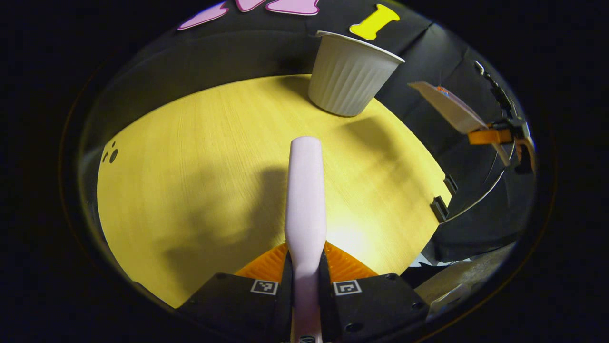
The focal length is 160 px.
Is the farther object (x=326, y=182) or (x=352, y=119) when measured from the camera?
(x=352, y=119)

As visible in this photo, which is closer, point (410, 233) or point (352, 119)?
point (410, 233)

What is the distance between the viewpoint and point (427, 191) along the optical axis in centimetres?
35.5

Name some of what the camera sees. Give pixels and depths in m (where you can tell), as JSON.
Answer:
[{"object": "small broom", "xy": [304, 200], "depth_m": 0.129}, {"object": "yellow desktop", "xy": [200, 162], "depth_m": 0.238}, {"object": "bin", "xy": [349, 76], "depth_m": 0.268}, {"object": "raised dustpan", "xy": [449, 112]}]

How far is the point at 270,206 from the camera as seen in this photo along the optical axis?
0.239m

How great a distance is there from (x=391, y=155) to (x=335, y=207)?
10.09 inches

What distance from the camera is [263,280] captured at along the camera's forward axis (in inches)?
2.96

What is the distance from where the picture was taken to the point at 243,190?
23.8 centimetres

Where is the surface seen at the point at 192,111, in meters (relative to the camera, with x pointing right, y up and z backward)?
(-0.300, 0.194, -0.294)

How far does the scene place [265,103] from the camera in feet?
1.164

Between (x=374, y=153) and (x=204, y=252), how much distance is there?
0.441 metres

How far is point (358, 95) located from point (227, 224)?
1.395 ft

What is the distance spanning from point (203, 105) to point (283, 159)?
0.993 ft

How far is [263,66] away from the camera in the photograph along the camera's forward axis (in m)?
0.378

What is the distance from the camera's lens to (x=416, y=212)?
307 mm

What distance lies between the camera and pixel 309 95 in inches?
15.62

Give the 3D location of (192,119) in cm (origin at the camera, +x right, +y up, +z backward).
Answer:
(-27.7, 15.5, -28.2)

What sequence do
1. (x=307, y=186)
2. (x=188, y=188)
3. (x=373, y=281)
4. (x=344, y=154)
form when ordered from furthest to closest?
(x=344, y=154) → (x=188, y=188) → (x=307, y=186) → (x=373, y=281)
